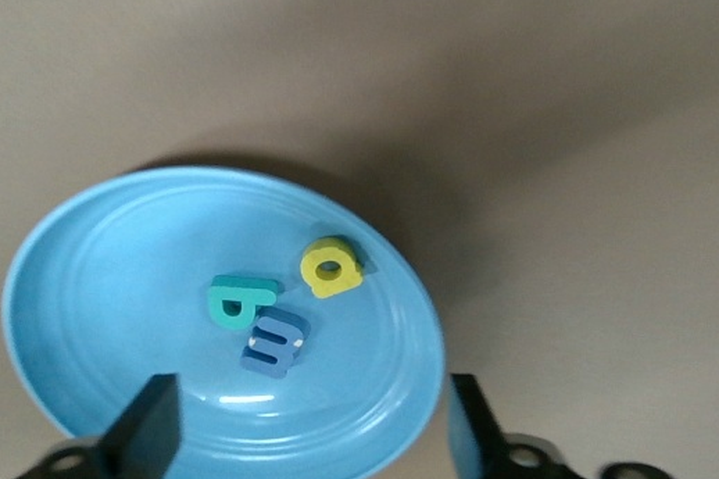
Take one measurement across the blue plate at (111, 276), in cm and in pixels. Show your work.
Actual size ≈ 19.5 cm
Edges: (36, 227), (417, 436)
Size in the image = √((417 − 36)² + (436 − 227)²) = 435 px
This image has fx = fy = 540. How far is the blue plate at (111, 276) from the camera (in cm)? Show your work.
Distance from the camera = focal length × actual size / size in the image = 540 × 19.5 / 435 = 24.2 cm
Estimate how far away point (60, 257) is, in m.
0.235
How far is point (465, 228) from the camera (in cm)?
23.7
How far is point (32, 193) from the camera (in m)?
0.236
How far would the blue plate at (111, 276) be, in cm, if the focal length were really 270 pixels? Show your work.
Distance from the camera = focal length × actual size / size in the image = 270 × 19.5 / 435 = 12.1 cm
